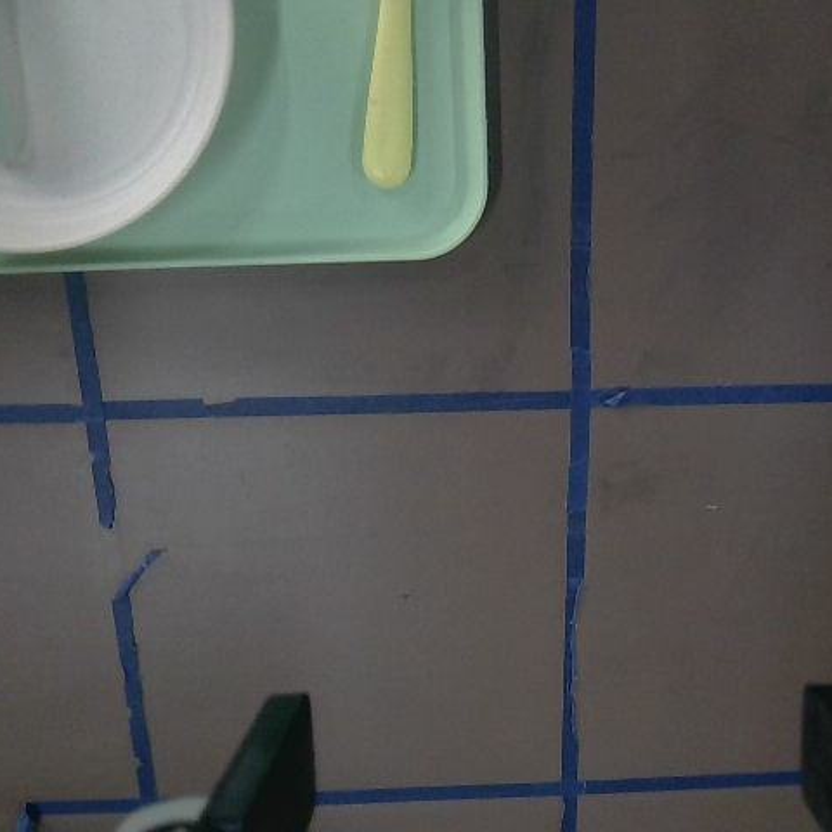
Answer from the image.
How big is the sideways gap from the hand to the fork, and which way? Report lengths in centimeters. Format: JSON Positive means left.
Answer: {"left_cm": 5.8}
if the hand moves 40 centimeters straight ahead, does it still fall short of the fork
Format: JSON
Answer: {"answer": false}
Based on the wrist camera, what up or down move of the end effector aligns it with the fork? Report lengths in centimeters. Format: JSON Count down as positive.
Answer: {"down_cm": -18.1}
